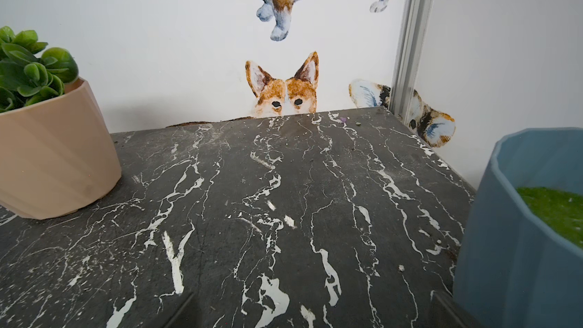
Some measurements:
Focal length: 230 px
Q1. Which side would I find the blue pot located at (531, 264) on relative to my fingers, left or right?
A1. It's right for the blue pot located at (531, 264).

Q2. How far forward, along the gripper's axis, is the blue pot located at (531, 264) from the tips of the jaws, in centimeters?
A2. Estimated 1.1 cm.

